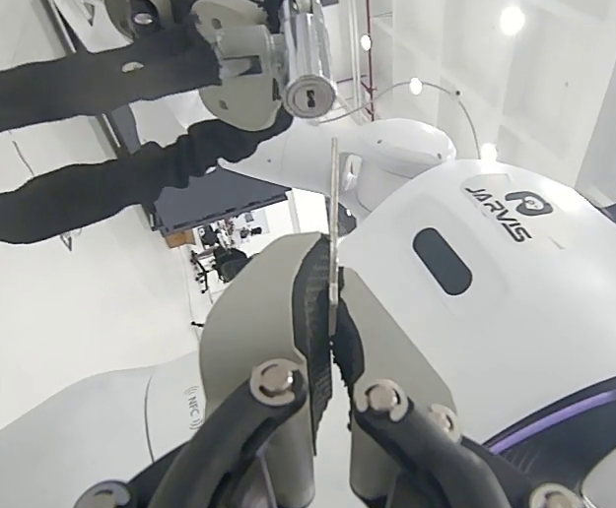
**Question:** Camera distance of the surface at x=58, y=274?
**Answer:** Somewhere near 86.4 in.

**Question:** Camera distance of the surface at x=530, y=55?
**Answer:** Somewhere near 188.7 in.

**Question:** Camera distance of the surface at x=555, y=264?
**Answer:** Somewhere near 12.1 in.

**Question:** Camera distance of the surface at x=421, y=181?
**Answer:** Somewhere near 16.1 in.

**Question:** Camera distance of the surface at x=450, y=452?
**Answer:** Somewhere near 3.0 in.

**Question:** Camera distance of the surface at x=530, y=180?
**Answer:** Somewhere near 14.9 in.

